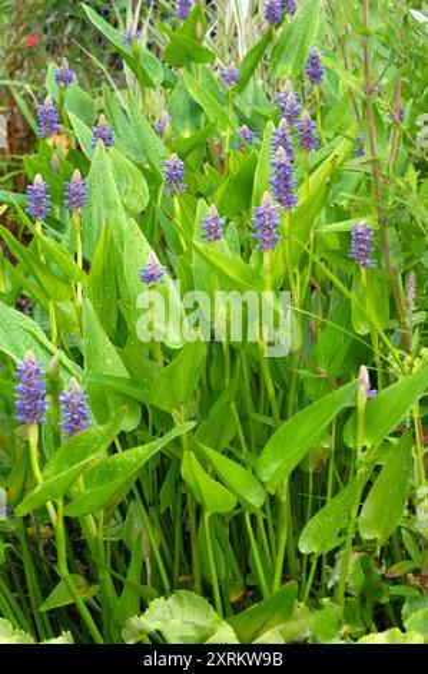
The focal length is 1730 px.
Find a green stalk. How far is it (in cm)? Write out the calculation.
Pixel: (212, 567)
Edge pixels: (205, 512), (221, 617)
Size in pixels = √((221 − 205)² + (617 − 512)²) = 106 px
Actual size ≈ 13.1 cm
Depth = focal length × actual size / size in pixels = 1730 × 13.1 / 106 = 213.8 cm
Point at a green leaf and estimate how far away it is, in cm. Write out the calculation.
Pixel: (118, 473)
Edge pixels: (65, 514), (192, 422)
Size in pixels = √((192 − 65)² + (514 − 422)²) = 157 px
Actual size ≈ 18.0 cm
Depth = focal length × actual size / size in pixels = 1730 × 18.0 / 157 = 198.3 cm
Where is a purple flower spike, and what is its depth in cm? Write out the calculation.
Pixel: (30, 390)
Edge pixels: (29, 352), (30, 422)
Size in pixels = √((30 − 29)² + (422 − 352)²) = 70 px
Actual size ≈ 7.9 cm
Depth = focal length × actual size / size in pixels = 1730 × 7.9 / 70 = 195.2 cm
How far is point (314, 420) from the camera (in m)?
2.009
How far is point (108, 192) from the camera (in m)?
2.423
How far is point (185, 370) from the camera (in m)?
2.039
